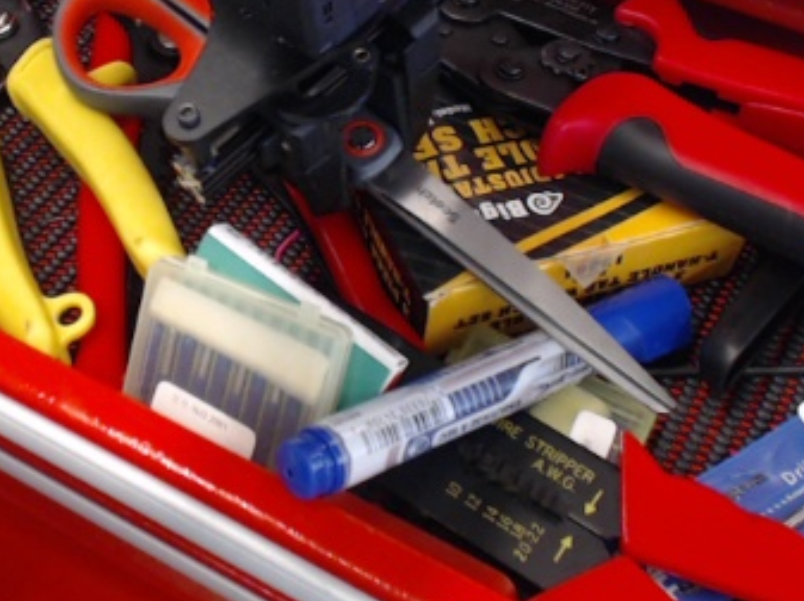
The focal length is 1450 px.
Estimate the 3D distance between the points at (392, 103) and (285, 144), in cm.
5.4
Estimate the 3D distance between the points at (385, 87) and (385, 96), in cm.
0.5
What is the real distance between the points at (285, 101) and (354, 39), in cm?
2.3
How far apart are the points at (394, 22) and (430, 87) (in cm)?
2.6
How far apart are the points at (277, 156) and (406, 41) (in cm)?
4.4
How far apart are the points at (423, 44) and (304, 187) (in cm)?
4.7
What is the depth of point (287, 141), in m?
0.350
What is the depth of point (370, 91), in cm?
40.0
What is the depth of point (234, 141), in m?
0.355
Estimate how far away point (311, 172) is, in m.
0.365
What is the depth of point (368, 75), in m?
0.395
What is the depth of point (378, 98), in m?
0.400
